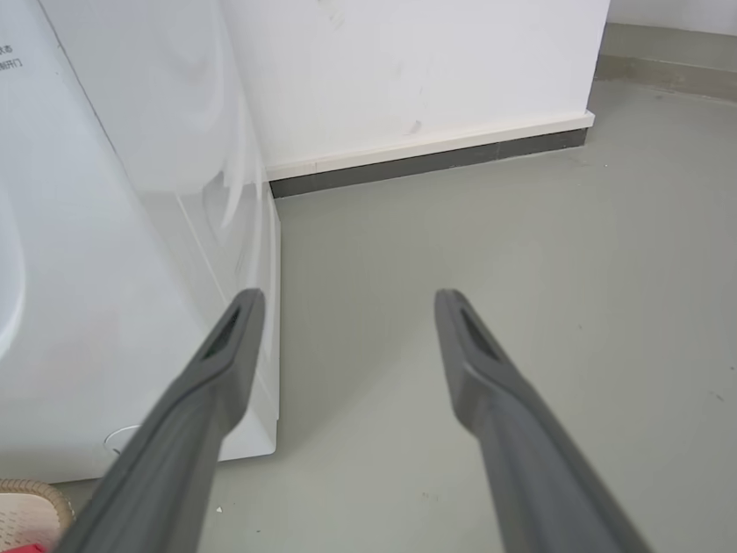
In this image, which is closer: the spot at column 8, row 251 or the white wall at column 442, row 44? Tell me briefly.
Closer: the spot at column 8, row 251
Estimate the true distance between the dark skirting strip at column 434, row 159 and the spot at column 467, row 340. Tell me briefly.
~0.895 m
whats closer to the camera the spot at column 146, row 53 or the dark skirting strip at column 434, row 159
Answer in a sentence.
I'd say the spot at column 146, row 53.
Of the spot at column 45, row 469 and the spot at column 132, row 478, which has the smaller depth? Tell me briefly.
the spot at column 132, row 478
Taking 0.5 m as the threshold, is the spot at column 3, row 169 beyond it from the camera?
No.
Find the real distance, not the image one, between the white wall at column 442, row 44 and the spot at column 132, row 478. Tell me briefly.
Just about 0.866 m.
Say the depth of the spot at column 118, row 69. Tell me briefly.
Estimated at 0.249 m.
How far is the spot at column 467, row 340 from me, looking through this camera? Tell me briefly.
Approximately 0.095 m.
